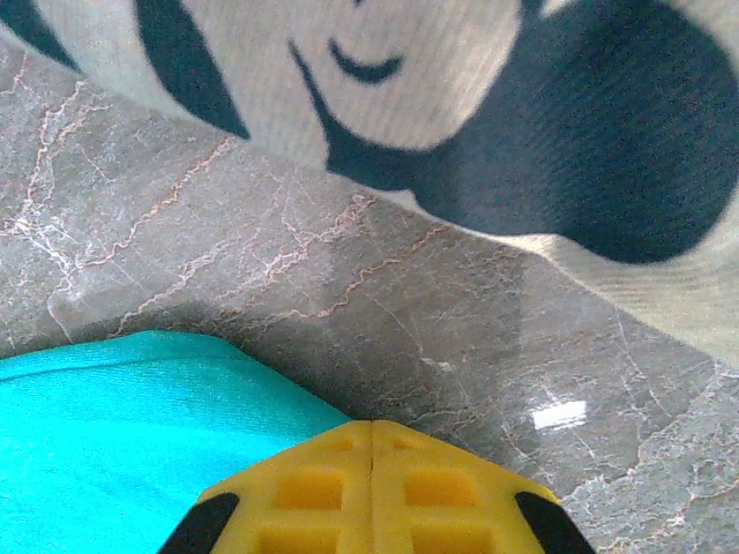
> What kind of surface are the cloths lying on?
They are on a shiny grey surface with pale, marble-like veins.
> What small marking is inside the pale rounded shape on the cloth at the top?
A dark curved line, like a smile
> Find the distance between the spot seen at [117, 439] and the camera. Answer in a sentence.
Seen from the camera, the spot seen at [117, 439] lies at a depth of 123mm.
> Roughly how far is the surface at [59, 326] from the spot seen at [117, 439] in the actual scene? Answer in a sentence.
The distance from the surface at [59, 326] to the spot seen at [117, 439] is 37mm.
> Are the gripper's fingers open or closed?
The gripper is closed, with its fingers touching.
> Which object, the surface at [151, 226] or the surface at [51, 530], has more distance to the camera? Answer in a sentence.
Between the surface at [151, 226] and the surface at [51, 530], the greater distance from the camera belongs to the surface at [51, 530].
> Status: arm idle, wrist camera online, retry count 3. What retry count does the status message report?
The status message reports a retry count of 3.
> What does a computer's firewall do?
Filters network traffic to block unwanted connections
